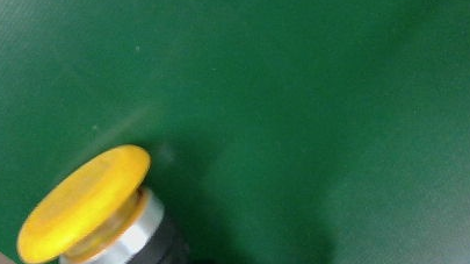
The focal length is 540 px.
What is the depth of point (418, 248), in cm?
14.7
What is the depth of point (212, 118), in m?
0.141
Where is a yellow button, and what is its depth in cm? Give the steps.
Pixel: (96, 190)
Endpoints: (21, 256), (143, 149)
Size in the image = √((143 - 21)² + (256 - 149)²) = 162 px
True size ≈ 4.0 cm
Distance = focal length × true size / size in the image = 540 × 4.0 / 162 = 13.3 cm
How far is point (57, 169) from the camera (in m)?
0.149
